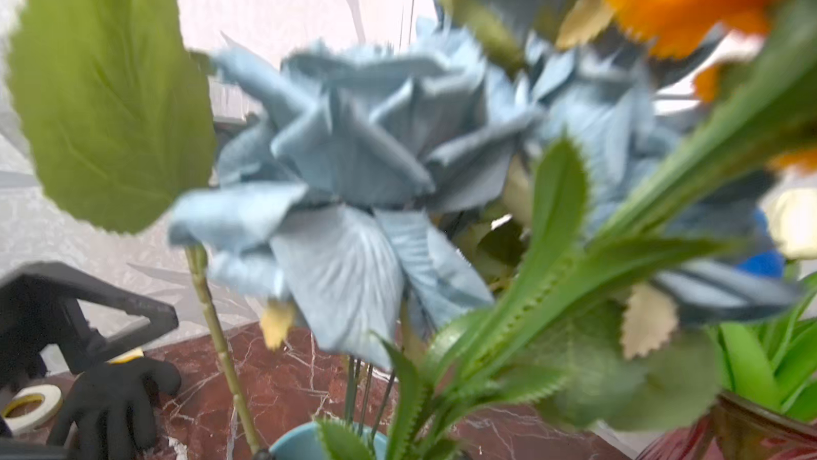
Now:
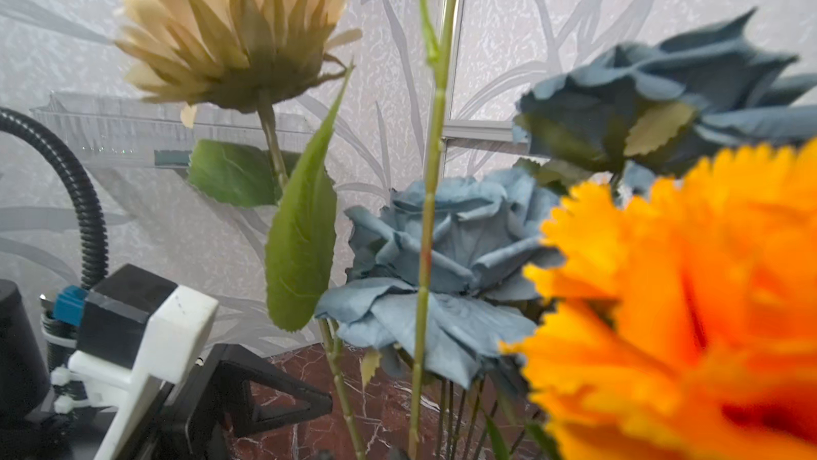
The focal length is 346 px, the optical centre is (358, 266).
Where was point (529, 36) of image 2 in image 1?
out of view
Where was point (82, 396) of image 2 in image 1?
out of view
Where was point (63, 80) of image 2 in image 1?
out of view
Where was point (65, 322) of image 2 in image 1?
out of view
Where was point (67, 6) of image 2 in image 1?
out of view
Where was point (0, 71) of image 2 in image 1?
out of view
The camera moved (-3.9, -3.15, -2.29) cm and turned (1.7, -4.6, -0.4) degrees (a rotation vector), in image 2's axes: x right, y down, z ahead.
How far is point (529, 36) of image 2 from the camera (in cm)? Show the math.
Same point in image 1: out of view, so can't triangulate
Depth by eye ≈ 56.4 cm
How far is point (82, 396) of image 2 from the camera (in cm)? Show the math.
Same point in image 1: out of view, so can't triangulate
Depth by eye ≈ 16.6 cm
